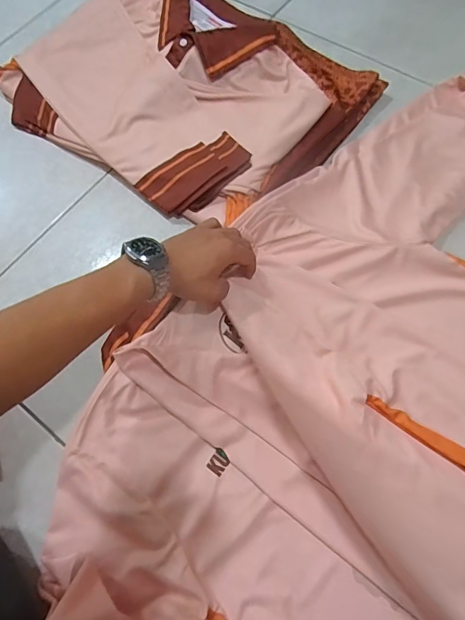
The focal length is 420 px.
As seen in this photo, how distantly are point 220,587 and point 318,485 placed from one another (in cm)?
15.0

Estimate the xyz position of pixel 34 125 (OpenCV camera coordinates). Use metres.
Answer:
(-0.337, -0.313, 0.697)

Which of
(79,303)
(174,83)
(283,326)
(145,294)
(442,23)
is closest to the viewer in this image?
(79,303)

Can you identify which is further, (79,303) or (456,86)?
(456,86)

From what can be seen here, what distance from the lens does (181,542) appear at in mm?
460

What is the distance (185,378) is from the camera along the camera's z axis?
1.604 feet

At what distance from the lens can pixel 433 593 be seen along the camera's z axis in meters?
0.393

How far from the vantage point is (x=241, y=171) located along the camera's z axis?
0.599 m

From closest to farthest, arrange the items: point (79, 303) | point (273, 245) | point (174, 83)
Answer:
point (79, 303), point (273, 245), point (174, 83)

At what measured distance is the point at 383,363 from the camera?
1.685ft

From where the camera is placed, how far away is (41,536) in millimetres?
487

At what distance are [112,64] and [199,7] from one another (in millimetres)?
179

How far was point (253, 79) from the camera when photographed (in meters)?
0.670

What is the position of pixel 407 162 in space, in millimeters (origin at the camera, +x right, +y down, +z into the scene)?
(268, -227, 640)

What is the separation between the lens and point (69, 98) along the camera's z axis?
0.678 m

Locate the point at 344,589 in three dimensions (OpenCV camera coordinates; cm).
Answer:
(11.8, 29.5, 44.6)

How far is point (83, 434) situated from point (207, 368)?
6.64 inches

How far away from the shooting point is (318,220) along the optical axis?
1.968 ft

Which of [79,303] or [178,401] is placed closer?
[79,303]

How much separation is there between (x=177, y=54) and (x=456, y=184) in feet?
1.575

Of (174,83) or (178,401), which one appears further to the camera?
(174,83)

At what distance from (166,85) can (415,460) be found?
25.44 inches

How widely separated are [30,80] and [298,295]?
598 millimetres
